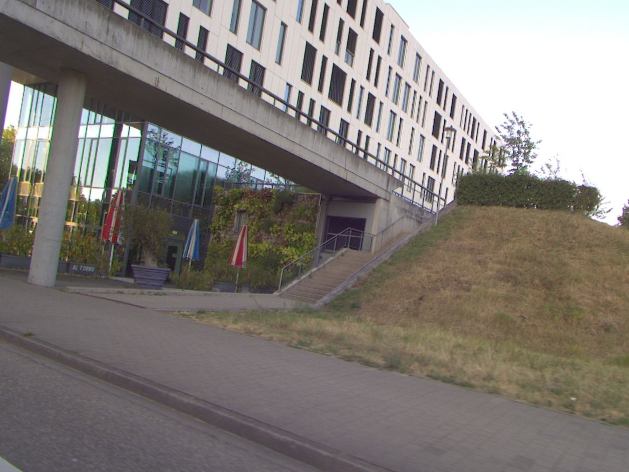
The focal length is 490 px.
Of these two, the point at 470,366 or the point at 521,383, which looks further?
the point at 470,366

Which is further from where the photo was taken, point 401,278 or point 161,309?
point 401,278

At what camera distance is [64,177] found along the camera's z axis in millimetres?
14123

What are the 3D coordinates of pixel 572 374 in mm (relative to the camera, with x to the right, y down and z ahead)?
(4717, 2415, 8400)

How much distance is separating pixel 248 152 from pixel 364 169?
5621 mm

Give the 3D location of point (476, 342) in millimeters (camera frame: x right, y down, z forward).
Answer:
(3989, 2519, 11636)

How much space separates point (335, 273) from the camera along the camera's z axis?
2029 centimetres

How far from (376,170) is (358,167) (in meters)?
1.63

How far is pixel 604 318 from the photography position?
13.2 meters

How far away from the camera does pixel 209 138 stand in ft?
61.4

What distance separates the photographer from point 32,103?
34.9 meters

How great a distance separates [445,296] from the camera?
15.3m

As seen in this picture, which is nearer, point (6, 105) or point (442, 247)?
point (442, 247)

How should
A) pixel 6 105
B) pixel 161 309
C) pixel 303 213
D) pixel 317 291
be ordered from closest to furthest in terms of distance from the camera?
pixel 161 309
pixel 317 291
pixel 6 105
pixel 303 213

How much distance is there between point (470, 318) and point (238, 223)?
1874 cm

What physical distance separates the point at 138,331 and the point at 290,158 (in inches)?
484

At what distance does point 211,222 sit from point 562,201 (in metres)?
19.9

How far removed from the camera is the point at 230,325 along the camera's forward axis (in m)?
9.75

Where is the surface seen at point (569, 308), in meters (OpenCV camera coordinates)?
(7.50, 2.04, 13.68)

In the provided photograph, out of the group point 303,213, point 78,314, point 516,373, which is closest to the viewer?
point 516,373

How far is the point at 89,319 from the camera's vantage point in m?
8.83

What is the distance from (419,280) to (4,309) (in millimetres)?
11566

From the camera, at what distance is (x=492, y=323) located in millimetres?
13495
